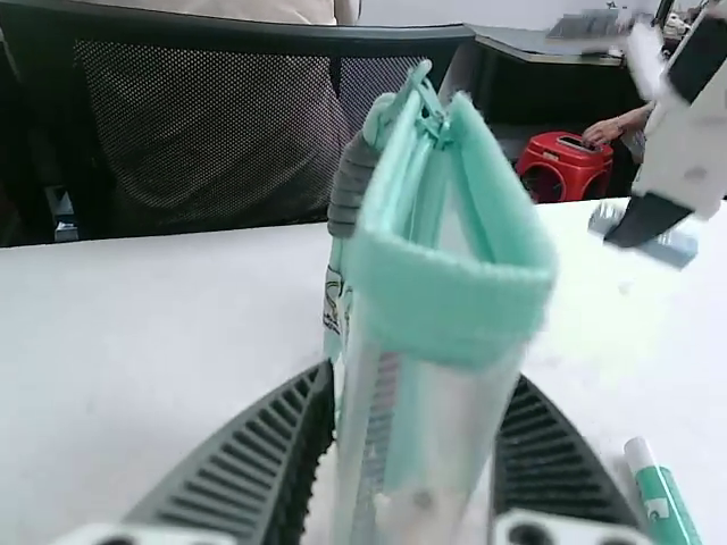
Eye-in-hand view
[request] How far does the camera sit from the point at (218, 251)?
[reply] 343 mm
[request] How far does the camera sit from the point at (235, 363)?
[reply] 279 mm
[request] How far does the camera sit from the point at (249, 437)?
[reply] 97 mm
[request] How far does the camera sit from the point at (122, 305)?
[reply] 298 mm
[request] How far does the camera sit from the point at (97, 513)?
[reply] 214 mm
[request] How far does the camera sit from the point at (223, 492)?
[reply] 85 mm
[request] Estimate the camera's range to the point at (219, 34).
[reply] 457 mm
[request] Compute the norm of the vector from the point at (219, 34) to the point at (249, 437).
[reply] 441 mm
